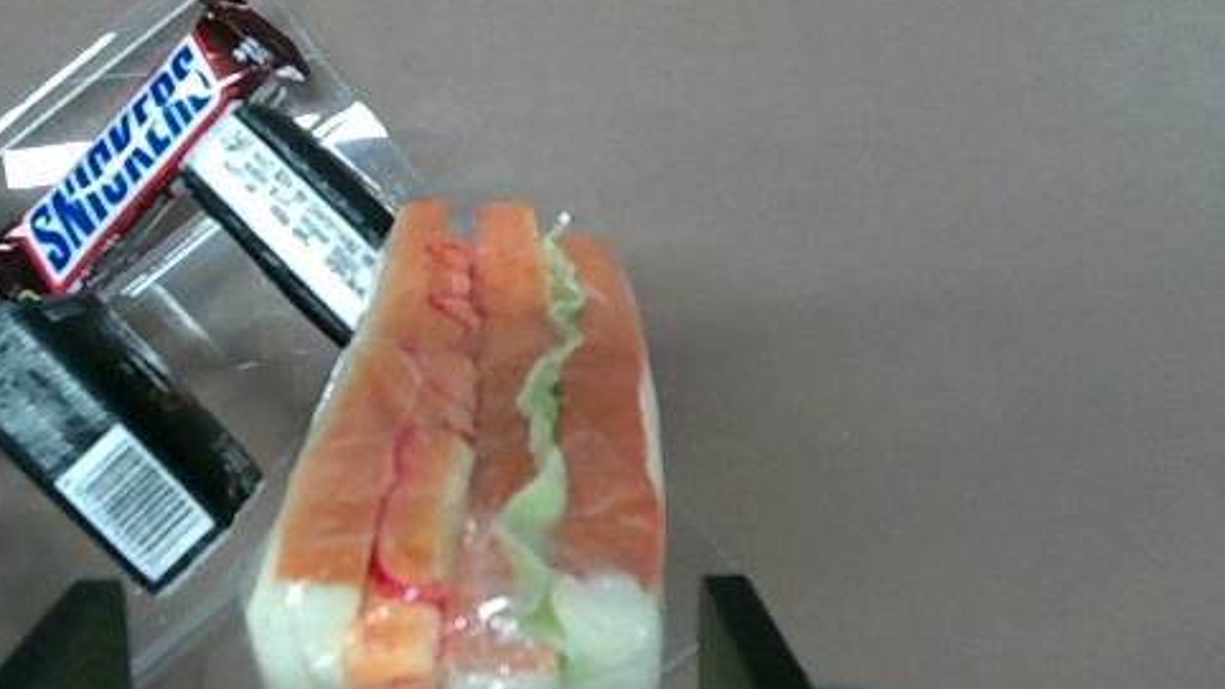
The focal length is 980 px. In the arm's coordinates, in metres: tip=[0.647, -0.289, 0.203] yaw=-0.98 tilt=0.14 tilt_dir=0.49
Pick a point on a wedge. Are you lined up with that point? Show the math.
Wedge: at (402, 639)
Spot straight below the gripper: (422, 586)
Error right in the picture ≈ 0.000 m
Error up in the picture ≈ 0.007 m, ignoring height (the point only appears below the landing spot because of the viewpoint)
Picture right, in the arm's axes = (cos(yaw), sin(yaw)) = (cos(-0.98), sin(-0.98)) = (0.557, -0.830)
Picture up, in the arm's axes = (-sin(yaw), cos(yaw)) = (0.830, 0.557)
Move = error right × picture right + error up × picture up = 0.000 × (0.557, -0.830) + 0.007 × (0.830, 0.557) = (0.006, 0.004) m
Target = tip + move = (0.647, -0.289) + (0.006, 0.004) = (0.653, -0.285) m
Length of the move = √(0.006² + 0.004²) = 0.007 m
Lined up (within 0.02 m)? 0.007 < 0.02, so yes
